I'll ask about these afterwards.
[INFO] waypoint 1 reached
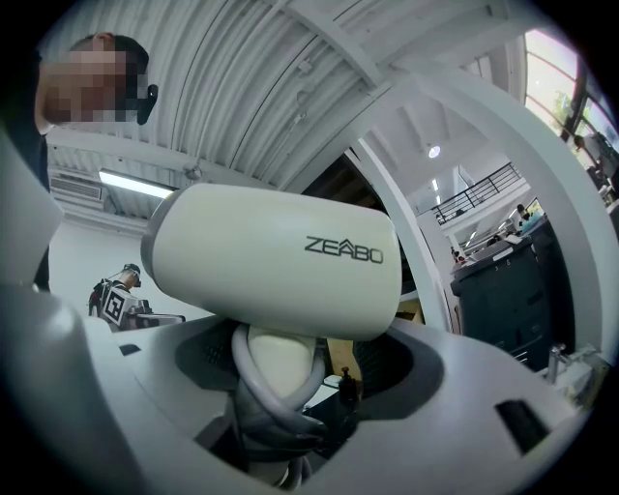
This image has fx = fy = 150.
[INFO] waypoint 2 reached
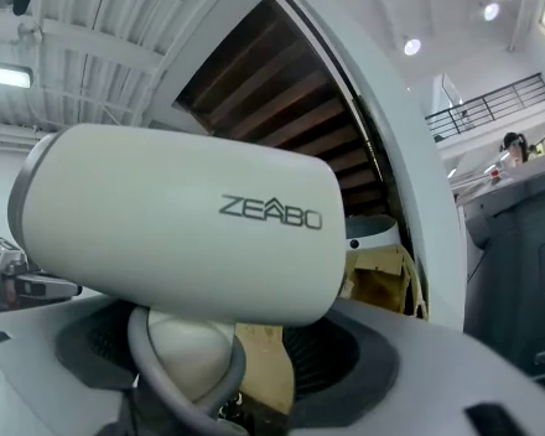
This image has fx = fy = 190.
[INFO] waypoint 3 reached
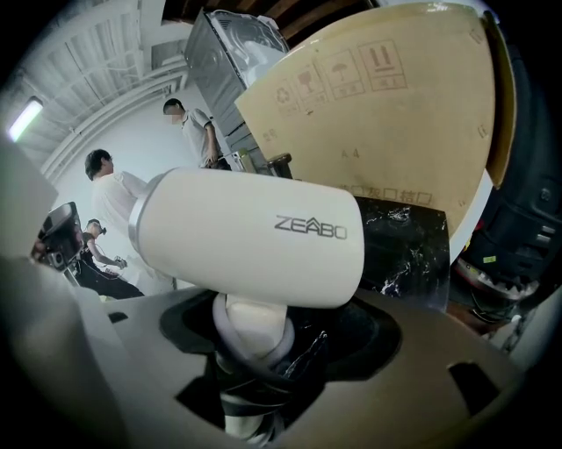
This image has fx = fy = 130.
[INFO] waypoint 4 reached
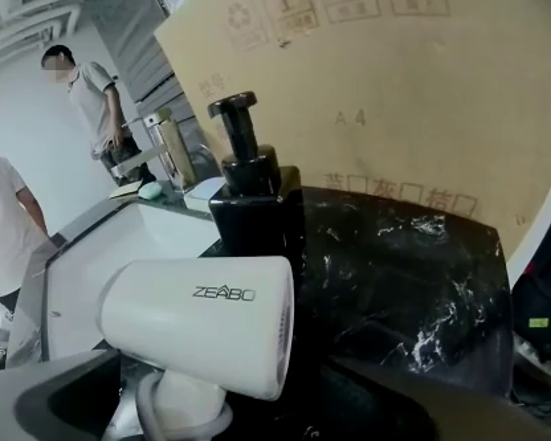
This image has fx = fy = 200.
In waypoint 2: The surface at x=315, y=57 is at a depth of 1.11 m.
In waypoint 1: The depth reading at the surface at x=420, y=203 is 4.81 m.
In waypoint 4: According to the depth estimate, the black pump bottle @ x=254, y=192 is 0.16 m from the camera.
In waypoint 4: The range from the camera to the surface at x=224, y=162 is 0.17 m.
